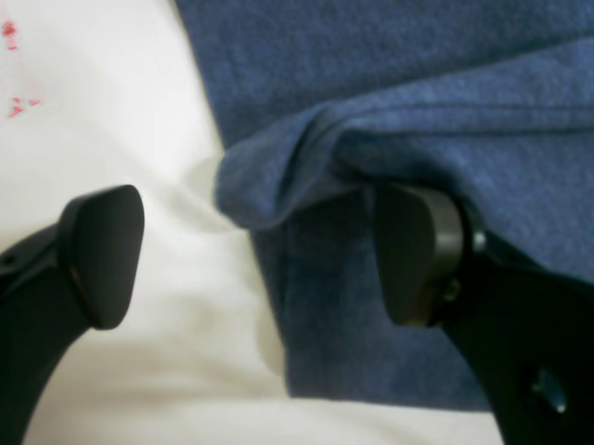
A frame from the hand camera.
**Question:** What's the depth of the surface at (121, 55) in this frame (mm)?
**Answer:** 165 millimetres

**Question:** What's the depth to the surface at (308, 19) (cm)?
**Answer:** 14.0 centimetres

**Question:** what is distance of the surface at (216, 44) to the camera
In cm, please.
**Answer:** 15.0 centimetres

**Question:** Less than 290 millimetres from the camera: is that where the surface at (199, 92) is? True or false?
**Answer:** true

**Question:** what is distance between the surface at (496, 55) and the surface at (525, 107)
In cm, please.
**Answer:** 2.3 centimetres

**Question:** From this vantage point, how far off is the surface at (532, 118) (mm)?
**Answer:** 120 millimetres

